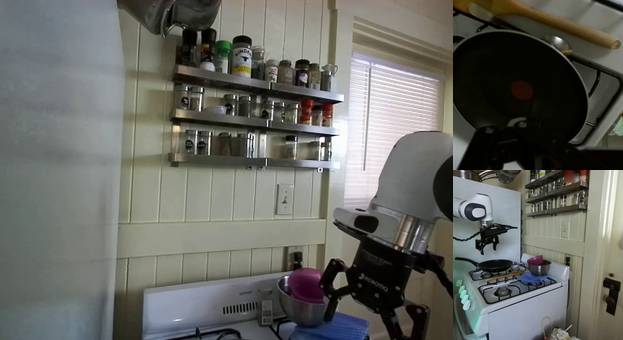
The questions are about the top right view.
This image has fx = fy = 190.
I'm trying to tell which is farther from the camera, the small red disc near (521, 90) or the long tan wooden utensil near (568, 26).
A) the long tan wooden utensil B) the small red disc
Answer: B
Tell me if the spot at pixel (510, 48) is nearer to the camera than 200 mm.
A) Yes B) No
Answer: B
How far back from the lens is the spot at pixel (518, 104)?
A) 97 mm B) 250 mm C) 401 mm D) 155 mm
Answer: C
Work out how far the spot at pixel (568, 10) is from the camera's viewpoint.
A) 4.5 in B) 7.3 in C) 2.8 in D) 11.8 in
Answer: D
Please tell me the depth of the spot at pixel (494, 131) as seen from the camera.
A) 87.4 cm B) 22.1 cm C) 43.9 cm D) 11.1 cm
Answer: D
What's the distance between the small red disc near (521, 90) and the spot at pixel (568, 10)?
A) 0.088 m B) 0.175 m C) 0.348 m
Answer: B
